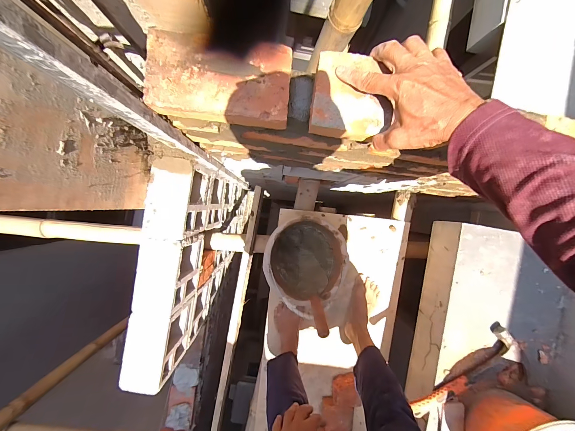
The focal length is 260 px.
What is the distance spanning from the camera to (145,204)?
2.081 feet

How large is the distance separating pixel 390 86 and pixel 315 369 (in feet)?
3.184

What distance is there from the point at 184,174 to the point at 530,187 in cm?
61.3

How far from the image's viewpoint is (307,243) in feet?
2.757

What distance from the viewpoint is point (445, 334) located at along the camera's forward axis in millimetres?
670

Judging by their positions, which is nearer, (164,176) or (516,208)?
(516,208)

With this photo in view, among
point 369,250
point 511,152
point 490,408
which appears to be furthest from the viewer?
point 369,250

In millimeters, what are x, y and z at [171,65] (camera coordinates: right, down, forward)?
(-149, -192, 331)

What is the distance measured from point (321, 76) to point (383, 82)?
81 millimetres

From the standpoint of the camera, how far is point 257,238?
979mm

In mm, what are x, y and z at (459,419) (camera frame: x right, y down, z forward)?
(442, 526, 665)

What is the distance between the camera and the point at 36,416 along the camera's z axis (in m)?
1.038

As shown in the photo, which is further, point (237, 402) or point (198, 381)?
point (237, 402)

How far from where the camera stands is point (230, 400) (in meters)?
1.718

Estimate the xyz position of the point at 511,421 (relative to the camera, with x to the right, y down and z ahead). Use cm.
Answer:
(49.8, 45.9, 57.5)

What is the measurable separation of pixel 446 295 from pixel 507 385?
0.875 ft

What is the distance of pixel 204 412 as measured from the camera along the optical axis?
1.268m

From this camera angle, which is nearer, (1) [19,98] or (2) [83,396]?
(1) [19,98]

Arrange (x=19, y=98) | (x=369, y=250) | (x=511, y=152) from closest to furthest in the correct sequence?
(x=511, y=152)
(x=19, y=98)
(x=369, y=250)

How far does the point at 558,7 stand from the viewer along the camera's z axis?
0.600 m

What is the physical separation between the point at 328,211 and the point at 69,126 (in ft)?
2.341

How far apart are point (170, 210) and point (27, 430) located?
1.134 m

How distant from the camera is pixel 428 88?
0.272 metres
